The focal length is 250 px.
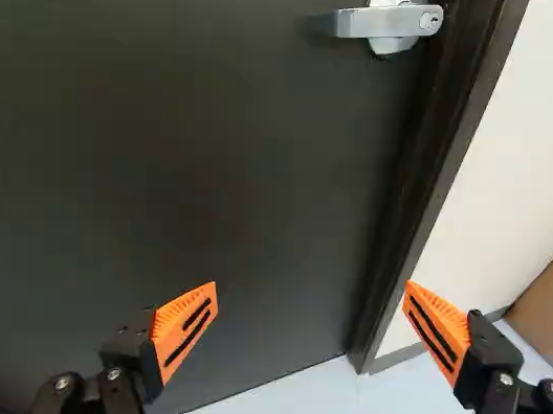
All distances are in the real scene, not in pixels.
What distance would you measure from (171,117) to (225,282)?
1.061ft

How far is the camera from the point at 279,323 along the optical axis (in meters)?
0.647

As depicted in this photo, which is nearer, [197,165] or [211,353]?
[197,165]

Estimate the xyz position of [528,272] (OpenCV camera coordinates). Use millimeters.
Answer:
(863, 221, 742)

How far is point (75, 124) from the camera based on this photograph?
1.026 ft

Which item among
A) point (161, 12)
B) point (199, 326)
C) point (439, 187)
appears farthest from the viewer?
point (439, 187)

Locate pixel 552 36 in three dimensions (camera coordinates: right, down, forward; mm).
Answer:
(353, -223, 292)

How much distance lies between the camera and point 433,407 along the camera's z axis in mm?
721

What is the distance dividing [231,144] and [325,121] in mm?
137

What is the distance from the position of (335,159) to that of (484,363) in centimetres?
34.8

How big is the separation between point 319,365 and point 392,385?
10.40 inches

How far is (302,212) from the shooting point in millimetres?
454

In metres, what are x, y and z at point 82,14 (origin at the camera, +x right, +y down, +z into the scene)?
(-0.180, -0.180, 0.265)

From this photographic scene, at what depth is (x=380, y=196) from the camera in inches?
18.85

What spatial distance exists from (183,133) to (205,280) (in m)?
0.287

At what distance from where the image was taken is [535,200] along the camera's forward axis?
1.620 feet

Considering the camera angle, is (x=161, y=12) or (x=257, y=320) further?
(x=257, y=320)

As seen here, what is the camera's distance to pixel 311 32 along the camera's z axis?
31.1 cm

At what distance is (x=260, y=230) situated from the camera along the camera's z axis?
45.8 centimetres

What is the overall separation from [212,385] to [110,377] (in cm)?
81.6

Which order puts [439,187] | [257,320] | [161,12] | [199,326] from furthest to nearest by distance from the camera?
1. [257,320]
2. [439,187]
3. [161,12]
4. [199,326]

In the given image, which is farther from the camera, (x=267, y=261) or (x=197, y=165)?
(x=267, y=261)

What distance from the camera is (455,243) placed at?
0.509 meters
